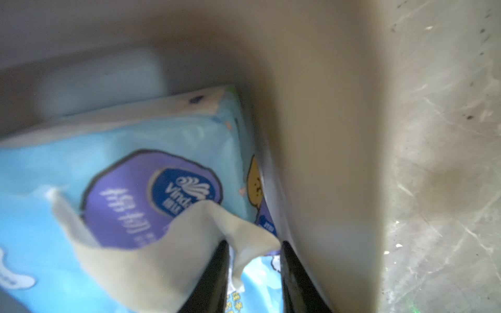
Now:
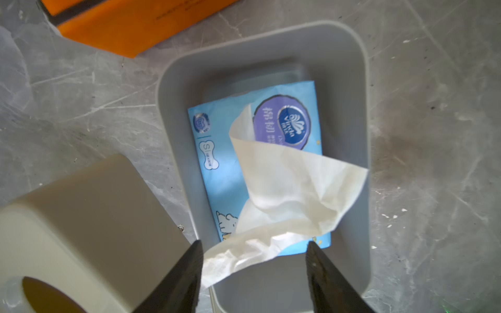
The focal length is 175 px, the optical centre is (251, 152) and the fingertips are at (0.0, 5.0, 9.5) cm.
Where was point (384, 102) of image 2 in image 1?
[399, 107]
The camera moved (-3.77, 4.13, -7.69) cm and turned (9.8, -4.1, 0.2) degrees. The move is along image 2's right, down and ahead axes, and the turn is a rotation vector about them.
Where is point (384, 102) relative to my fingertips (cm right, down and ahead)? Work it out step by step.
In image 1: (399, 107)
Lens distortion: small
Without the rotation = (399, 107) rotated by (-9.8, 4.1, -0.2) degrees = (417, 135)
Parallax in x = 417 - 384 = 33 px
Pixels from centre = 417 - 251 = 166 px
Depth = (focal length * move right - pixels from centre * move ahead) / parallax = (175 * (-3.77) - 166 * (-7.69)) / 33 = (-659.75 - (-1276.54)) / 33 = 616.79 / 33 = 18.7 cm
Right of the camera ~ 14.2 cm
Down from the camera ~ -5.0 cm
From the fingertips = (right, down, depth) - fingertips = (14.2, -5.0, 18.7) - (0.0, 5.0, 9.5) = (14.2, -10.0, 9.2) cm
Between the fingers? no
